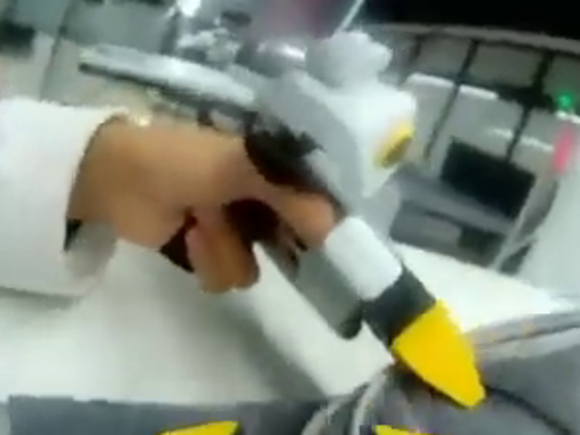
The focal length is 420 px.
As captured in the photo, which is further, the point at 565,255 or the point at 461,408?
the point at 565,255

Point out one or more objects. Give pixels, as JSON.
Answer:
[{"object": "white sleeve cuff", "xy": [16, 219]}]

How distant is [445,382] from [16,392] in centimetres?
17.9

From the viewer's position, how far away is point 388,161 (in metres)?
0.231

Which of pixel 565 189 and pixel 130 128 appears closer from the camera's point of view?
pixel 130 128

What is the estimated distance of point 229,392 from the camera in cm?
20.3

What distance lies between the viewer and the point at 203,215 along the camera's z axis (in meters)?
0.215

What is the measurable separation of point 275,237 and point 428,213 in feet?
7.049

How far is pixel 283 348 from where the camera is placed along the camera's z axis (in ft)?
0.860

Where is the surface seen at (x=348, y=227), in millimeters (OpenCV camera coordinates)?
(24, 4, 169)

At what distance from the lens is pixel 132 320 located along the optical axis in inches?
8.88

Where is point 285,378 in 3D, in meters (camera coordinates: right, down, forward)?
(-0.003, 0.093, 0.232)

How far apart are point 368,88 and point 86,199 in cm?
16.4

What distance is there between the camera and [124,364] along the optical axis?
0.622 feet

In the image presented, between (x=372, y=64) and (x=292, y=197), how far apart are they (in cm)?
9.1

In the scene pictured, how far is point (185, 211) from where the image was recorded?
0.736ft

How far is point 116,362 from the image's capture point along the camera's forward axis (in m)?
0.189

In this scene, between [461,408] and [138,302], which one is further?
[138,302]
